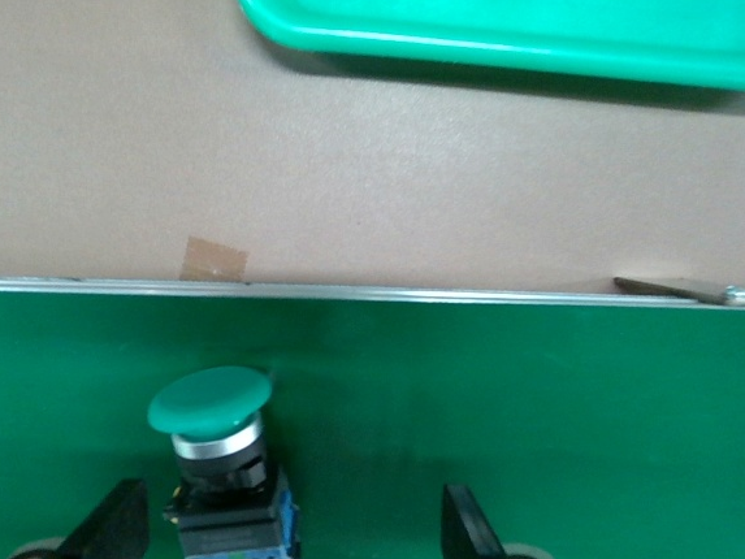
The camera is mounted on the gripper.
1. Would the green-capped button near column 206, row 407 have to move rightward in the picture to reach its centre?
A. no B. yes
B.
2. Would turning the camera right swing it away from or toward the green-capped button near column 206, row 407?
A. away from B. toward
A.
